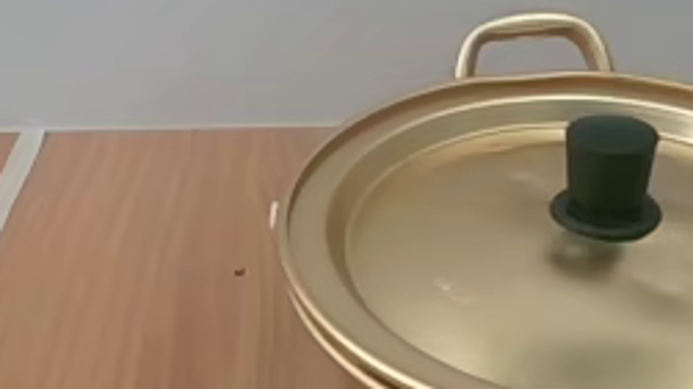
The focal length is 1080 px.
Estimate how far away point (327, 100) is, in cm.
49.4
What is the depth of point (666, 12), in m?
0.465
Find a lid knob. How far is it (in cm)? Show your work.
Location: (606, 205)
Endpoints: (606, 117), (606, 238)
Size in the image = 238 - 117 = 121 px
Actual size ≈ 3.1 cm
Depth = focal length · actual size / size in the image = 1080 · 3.1 / 121 = 27.7 cm
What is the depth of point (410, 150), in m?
0.331
